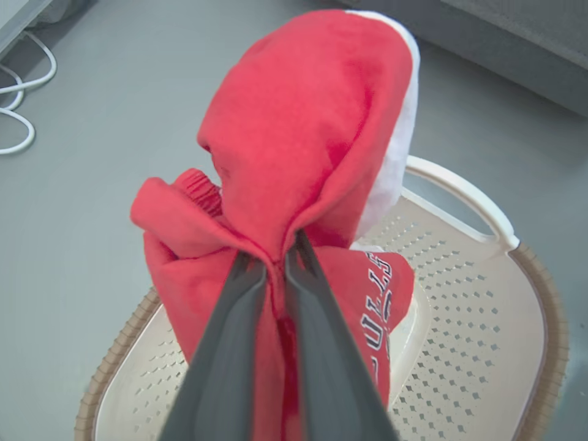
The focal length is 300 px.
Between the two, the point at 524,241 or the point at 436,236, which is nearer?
the point at 436,236

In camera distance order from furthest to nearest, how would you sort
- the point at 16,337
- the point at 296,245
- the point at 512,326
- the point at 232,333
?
1. the point at 16,337
2. the point at 512,326
3. the point at 296,245
4. the point at 232,333

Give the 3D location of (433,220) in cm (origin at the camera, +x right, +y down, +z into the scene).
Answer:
(10.5, 0.0, 22.6)

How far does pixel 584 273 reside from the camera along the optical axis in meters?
0.34

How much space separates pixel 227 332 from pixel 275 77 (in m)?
0.08

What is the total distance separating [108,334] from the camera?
345mm

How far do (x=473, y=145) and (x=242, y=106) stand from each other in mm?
383

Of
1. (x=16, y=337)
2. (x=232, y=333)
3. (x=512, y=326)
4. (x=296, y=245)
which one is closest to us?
(x=232, y=333)

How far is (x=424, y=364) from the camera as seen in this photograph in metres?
0.29

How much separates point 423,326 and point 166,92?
449mm

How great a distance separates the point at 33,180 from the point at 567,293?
0.69 meters

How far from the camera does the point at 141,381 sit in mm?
223

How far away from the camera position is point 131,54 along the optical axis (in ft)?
1.45

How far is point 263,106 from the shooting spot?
0.306ft

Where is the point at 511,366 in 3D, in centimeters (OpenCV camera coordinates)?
(14.5, 9.8, 20.2)

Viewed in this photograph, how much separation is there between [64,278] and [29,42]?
413 millimetres

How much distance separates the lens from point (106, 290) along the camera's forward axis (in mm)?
358

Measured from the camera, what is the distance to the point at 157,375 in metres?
0.24

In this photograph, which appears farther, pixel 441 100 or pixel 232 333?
pixel 441 100

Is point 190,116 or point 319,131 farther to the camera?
point 190,116

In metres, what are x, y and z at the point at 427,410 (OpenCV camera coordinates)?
(0.111, 0.158, 0.252)

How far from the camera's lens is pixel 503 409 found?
19.0 cm

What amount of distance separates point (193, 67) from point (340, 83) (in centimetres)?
42.0
